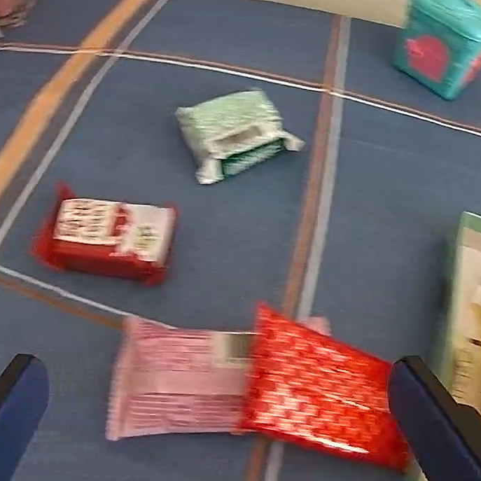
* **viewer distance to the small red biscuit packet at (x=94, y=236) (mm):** 238
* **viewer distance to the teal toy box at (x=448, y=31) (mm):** 301
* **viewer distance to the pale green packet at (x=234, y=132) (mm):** 281
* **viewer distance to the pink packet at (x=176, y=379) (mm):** 190
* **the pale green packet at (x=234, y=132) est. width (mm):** 65
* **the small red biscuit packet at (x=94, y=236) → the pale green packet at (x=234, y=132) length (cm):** 12
